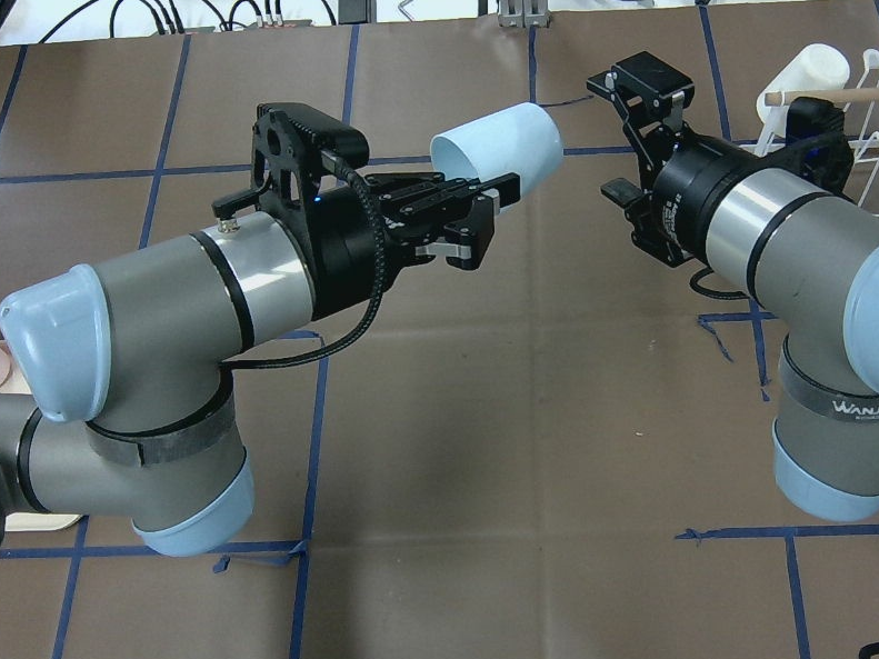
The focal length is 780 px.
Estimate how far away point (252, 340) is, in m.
0.452
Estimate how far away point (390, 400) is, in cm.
86.0
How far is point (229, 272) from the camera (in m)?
0.429
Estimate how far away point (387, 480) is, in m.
0.822
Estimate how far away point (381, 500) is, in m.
0.808
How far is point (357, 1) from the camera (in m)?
1.205
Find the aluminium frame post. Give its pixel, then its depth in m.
(522, 2), 1.029 m
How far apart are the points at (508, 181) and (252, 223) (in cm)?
19.3
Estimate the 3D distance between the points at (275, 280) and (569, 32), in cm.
75.5
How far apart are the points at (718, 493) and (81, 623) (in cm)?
65.6
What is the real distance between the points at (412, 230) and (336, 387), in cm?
41.2
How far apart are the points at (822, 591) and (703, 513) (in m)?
0.131
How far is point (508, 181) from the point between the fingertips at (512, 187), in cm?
1.5
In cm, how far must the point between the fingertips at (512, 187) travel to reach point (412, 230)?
11.2
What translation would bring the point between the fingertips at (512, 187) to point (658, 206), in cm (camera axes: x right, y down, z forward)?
9.6, 2.6, -7.1
